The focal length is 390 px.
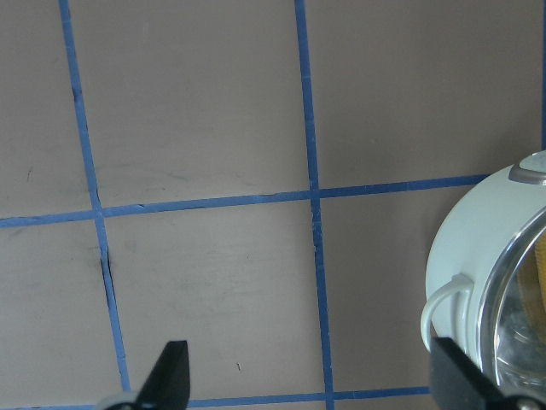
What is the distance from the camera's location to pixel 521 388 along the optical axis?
1.184 feet

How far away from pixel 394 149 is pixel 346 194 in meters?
0.07

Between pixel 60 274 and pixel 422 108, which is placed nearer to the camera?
pixel 422 108

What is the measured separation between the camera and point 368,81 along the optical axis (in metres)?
0.40

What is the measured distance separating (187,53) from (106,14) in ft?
0.30

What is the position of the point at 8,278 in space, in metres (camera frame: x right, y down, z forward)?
(-0.309, 0.085, 0.454)

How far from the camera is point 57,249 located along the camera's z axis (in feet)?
1.46

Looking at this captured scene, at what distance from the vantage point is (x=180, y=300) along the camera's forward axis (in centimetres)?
44.8

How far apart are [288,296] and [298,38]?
27.4 cm

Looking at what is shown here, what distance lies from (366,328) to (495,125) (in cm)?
25.5

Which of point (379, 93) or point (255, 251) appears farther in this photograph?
point (255, 251)

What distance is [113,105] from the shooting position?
1.367 feet

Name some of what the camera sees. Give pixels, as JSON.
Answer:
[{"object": "loop handle", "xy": [439, 308]}]

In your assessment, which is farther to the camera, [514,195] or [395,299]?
[395,299]

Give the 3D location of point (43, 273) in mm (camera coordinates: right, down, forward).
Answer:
(-267, 79, 451)

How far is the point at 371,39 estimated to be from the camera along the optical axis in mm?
394

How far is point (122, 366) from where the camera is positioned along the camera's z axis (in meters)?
0.47

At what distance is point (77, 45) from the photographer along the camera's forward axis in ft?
1.34
